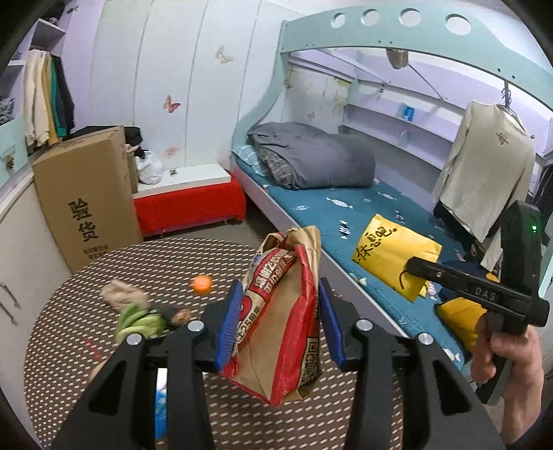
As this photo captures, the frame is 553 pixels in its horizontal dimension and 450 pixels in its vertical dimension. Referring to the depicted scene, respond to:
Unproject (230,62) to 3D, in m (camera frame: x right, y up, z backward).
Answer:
(-0.344, 1.222, -1.160)

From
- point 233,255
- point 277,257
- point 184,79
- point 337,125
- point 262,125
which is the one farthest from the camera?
point 337,125

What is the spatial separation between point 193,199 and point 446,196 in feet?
4.724

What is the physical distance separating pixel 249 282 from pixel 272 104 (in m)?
1.748

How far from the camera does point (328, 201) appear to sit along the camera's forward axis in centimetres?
124.2

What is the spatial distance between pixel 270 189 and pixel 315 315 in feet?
3.940

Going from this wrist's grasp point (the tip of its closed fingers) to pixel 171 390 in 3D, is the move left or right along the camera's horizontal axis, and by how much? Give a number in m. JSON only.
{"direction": "left", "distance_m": 0.030}

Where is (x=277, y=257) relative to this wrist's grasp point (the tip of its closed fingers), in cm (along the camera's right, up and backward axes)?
(0.0, 1.7, -1.0)

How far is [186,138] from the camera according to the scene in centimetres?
136.7

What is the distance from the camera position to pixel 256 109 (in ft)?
4.878

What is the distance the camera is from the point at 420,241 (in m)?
0.193

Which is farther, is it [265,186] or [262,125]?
[262,125]

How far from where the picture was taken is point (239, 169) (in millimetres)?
1559

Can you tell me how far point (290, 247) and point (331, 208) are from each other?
108.4 centimetres

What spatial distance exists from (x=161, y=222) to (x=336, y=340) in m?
1.433

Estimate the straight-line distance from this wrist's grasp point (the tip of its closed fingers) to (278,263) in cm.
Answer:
1.5

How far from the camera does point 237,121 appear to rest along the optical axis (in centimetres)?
149.0

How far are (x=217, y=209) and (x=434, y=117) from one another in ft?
6.087

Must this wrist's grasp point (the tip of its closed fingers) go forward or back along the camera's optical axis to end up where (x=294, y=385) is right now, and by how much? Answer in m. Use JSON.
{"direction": "back", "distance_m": 0.049}

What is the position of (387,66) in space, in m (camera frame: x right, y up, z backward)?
(1.013, 1.514, -1.318)

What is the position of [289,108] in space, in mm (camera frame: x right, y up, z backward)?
(102, 1055, -1627)

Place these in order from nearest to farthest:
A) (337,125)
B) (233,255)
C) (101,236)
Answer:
1. (233,255)
2. (101,236)
3. (337,125)

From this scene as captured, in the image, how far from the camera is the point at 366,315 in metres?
0.727

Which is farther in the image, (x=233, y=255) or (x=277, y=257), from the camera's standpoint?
(x=233, y=255)

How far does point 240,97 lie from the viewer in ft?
4.529

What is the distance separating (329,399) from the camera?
18.9 centimetres

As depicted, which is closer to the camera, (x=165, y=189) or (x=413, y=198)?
(x=165, y=189)
